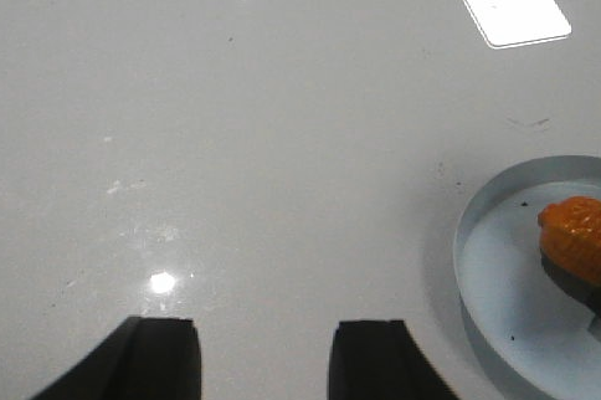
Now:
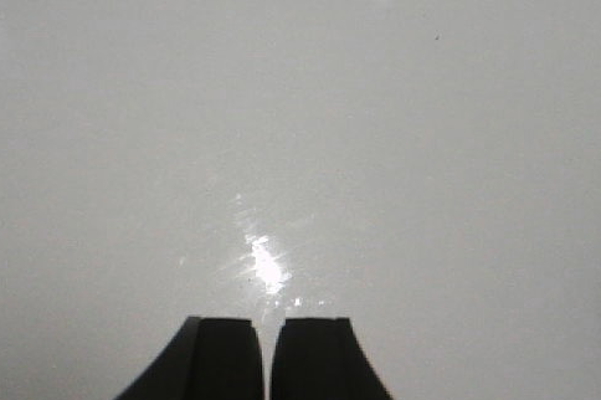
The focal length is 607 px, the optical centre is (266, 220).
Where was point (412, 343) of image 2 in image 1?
[219, 339]
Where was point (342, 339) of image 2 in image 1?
on the gripper
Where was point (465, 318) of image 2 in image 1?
[267, 306]
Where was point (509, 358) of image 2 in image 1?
[309, 337]
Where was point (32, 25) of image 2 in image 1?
out of view
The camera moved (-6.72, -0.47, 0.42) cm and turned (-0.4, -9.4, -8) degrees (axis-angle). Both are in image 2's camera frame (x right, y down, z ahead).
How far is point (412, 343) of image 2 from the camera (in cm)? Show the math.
In image 1: (219, 339)
Lens distortion: small
Without the rotation = (219, 339) rotated by (0.4, 9.4, 8) degrees = (303, 334)
Parallax in x = 303 − 412 = -109 px
Pixels from centre = 303 − 266 = 37 px
Depth = (focal length × move right − pixels from centre × move ahead) / parallax = (607 × (-6.72) − 37 × 0.42) / (-109) = (-4079.04 − 15.54) / (-109) = -4094.58 / (-109) = 37.6 cm
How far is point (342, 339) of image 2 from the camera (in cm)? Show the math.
In image 1: it moves with the camera, so can't triangulate
Depth by eye ≈ 10.7 cm
